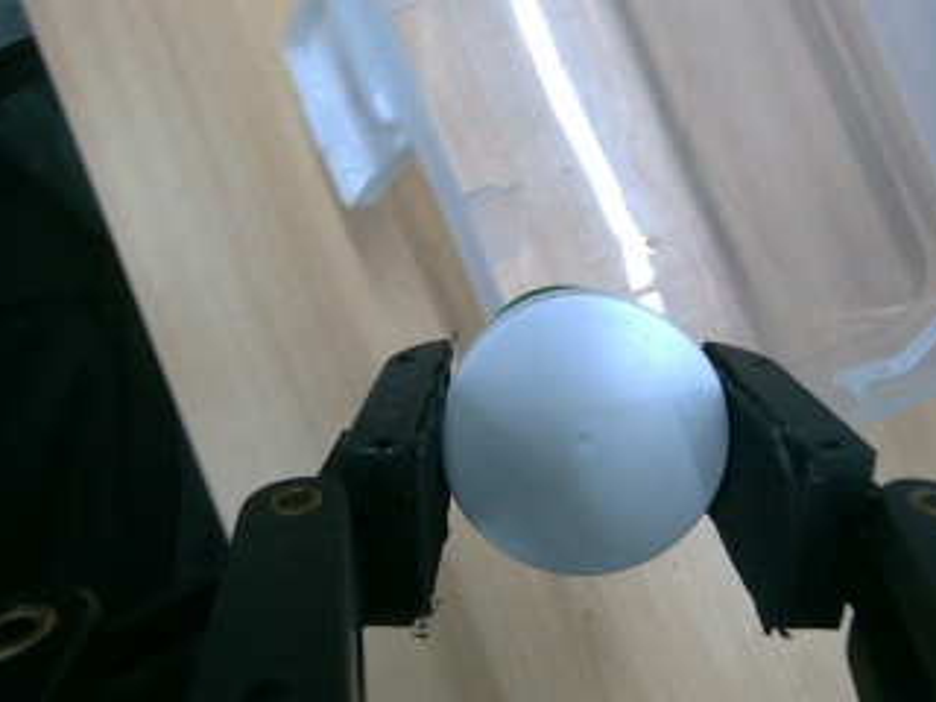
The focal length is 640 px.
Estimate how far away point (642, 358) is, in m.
0.09
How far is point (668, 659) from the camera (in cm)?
27.0
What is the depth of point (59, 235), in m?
0.34
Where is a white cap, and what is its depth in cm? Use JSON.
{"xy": [586, 405], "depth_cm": 8.4}
